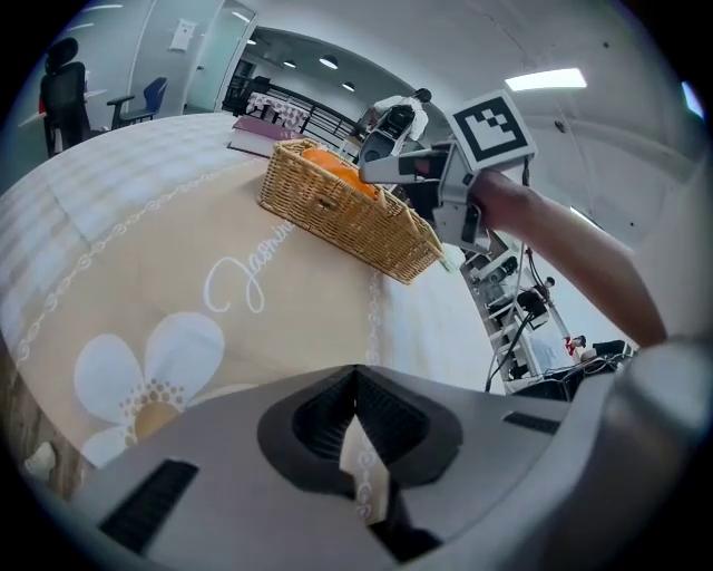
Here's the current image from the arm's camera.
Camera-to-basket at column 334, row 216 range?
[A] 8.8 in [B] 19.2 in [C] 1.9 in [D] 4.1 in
A
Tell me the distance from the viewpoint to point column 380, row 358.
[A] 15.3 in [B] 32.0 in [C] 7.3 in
C
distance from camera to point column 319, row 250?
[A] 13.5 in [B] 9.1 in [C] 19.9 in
B
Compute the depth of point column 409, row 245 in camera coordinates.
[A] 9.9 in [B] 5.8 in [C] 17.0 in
A
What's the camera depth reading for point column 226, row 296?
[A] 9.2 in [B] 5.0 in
B
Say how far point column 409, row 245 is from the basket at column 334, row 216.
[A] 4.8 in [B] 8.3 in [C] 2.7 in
A
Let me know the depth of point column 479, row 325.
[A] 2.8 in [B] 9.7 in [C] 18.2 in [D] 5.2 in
C
